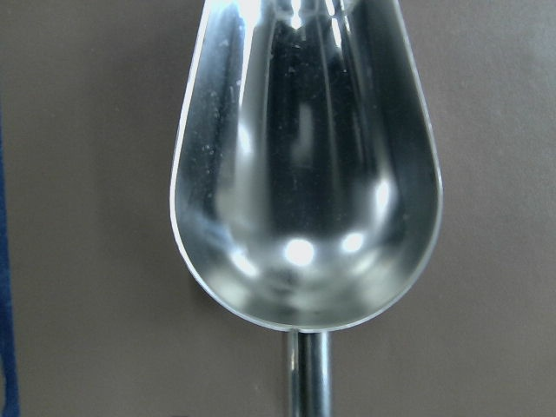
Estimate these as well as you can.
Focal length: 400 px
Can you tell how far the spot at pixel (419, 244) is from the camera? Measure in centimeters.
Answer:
16.4
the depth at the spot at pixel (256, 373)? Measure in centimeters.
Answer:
19.5
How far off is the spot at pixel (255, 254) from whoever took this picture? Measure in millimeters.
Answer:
169
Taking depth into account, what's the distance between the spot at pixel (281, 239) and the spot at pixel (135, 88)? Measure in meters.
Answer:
0.097
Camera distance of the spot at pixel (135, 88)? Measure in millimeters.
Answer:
185
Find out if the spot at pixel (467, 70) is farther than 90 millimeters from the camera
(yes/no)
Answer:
Yes
